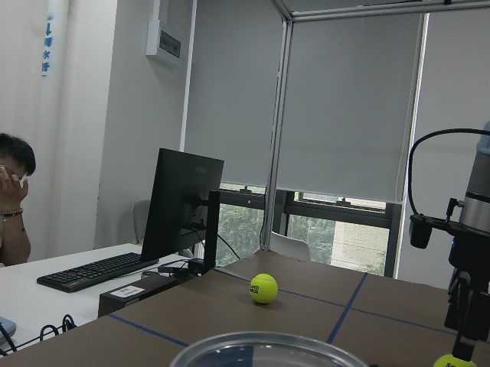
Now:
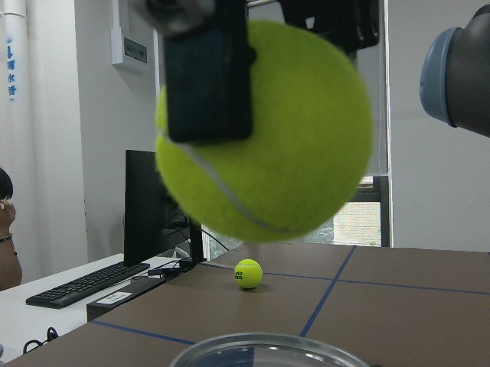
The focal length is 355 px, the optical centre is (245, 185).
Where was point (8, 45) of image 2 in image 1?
[48, 22]
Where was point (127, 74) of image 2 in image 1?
[158, 67]
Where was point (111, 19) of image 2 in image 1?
[151, 11]
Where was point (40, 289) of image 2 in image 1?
[51, 270]
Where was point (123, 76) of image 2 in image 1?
[154, 68]
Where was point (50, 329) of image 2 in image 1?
[66, 317]
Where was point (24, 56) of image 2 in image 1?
[62, 36]
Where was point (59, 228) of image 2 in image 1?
[70, 209]
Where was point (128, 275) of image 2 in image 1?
[137, 268]
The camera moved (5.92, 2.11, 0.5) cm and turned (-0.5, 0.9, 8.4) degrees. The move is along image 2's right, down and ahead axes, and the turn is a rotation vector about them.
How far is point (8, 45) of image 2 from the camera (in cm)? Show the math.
Same point in image 1: (48, 22)
Lens distortion: small
Without the rotation = (48, 22) rotated by (0.5, -0.9, -8.4) degrees = (18, 48)
Disparity in x = 18 - 8 = 10 px
Pixels from centre = 18 - 245 = -227 px
Depth = (focal length * move right - pixels from centre * move ahead) / disparity = (355 * 5.92 - (-227) * 0.5) / 10 = (2101.6 - (-113.5)) / 10 = 2215.1 / 10 = 221.5 cm
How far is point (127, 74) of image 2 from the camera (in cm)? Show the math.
Same point in image 1: (158, 67)
Lens distortion: small
Without the rotation = (158, 67) rotated by (0.5, -0.9, -8.4) degrees = (135, 78)
Disparity in x = 135 - 127 = 8 px, too small to triangulate
Estimated depth ≈ 259.3 cm
